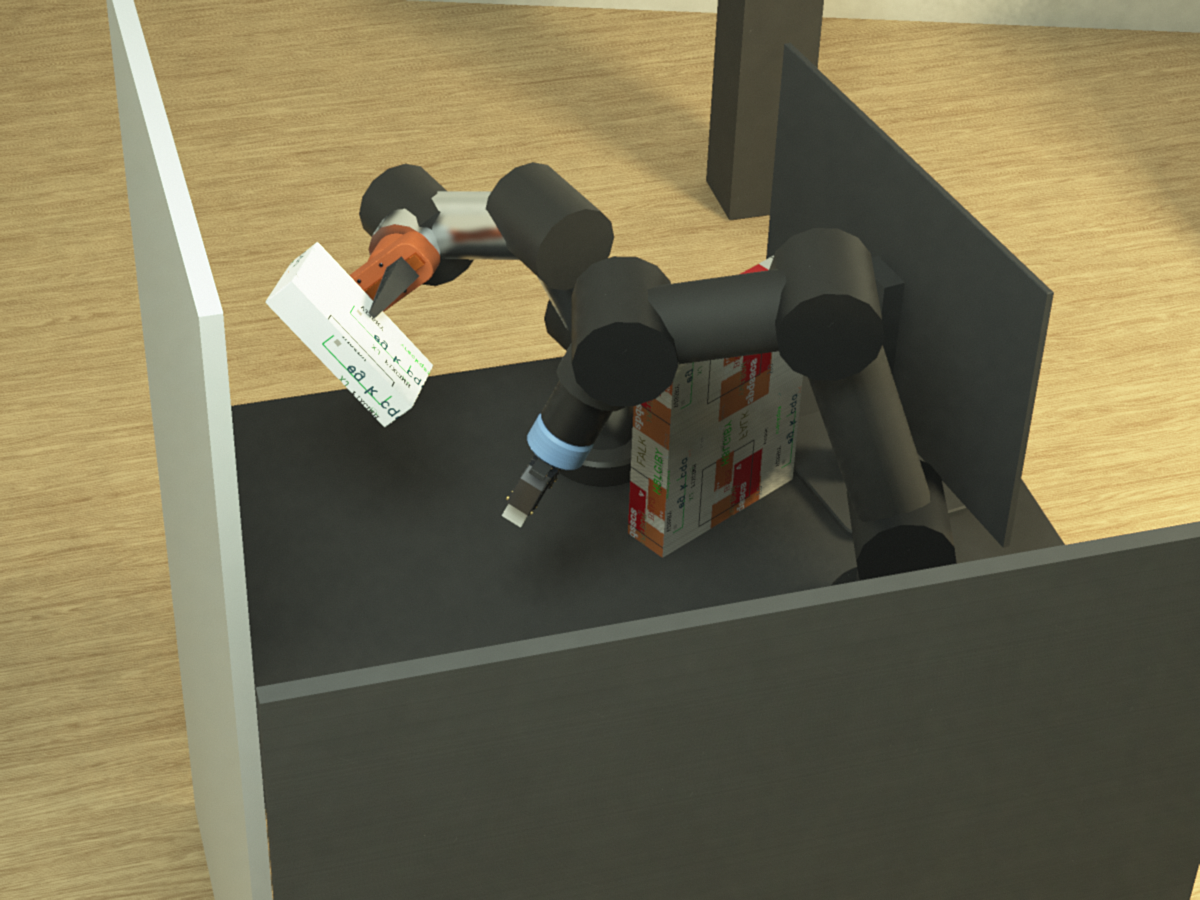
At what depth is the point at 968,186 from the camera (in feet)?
14.885

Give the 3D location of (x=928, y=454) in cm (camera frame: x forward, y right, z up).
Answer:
(265.6, 35.8, -0.5)

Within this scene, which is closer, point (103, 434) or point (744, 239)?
point (103, 434)

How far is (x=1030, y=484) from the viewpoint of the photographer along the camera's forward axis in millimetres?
3858

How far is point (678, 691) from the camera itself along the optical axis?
7.049 feet

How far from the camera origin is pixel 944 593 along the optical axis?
2.167 meters

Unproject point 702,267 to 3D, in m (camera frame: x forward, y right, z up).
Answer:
(4.305, 0.181, 0.322)

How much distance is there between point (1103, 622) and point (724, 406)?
529mm

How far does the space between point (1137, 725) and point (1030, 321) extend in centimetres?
40.6

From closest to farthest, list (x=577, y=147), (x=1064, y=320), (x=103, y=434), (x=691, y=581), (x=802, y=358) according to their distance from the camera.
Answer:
(x=802, y=358) < (x=691, y=581) < (x=103, y=434) < (x=1064, y=320) < (x=577, y=147)

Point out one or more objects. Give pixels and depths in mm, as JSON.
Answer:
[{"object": "monitor", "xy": [928, 297], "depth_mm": 2569}]

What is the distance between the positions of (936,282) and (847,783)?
0.563 m

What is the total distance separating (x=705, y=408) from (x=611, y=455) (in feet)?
0.655

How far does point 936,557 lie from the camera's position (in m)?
2.461

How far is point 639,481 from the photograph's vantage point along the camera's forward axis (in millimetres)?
2641

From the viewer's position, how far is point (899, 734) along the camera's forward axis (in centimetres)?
226.9

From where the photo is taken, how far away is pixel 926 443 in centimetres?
265.4

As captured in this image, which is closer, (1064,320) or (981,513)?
(981,513)
